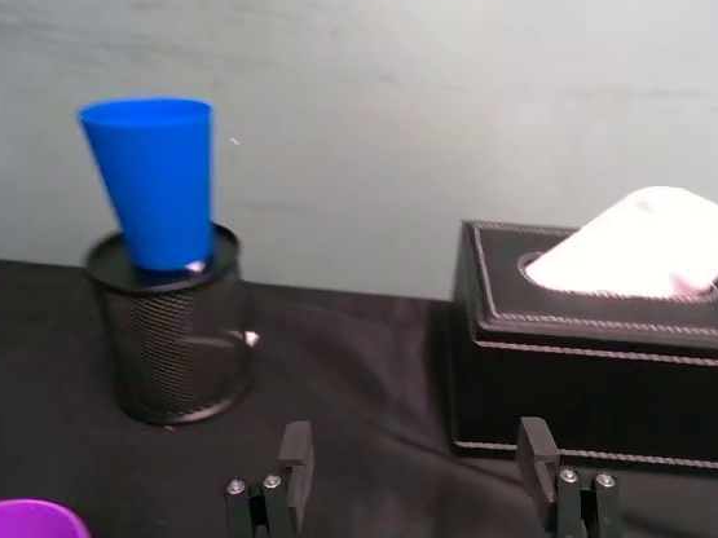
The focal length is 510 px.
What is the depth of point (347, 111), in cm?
62.4
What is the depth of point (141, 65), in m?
0.624
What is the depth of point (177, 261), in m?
0.273
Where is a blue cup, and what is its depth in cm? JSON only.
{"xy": [150, 145], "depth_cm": 23.3}
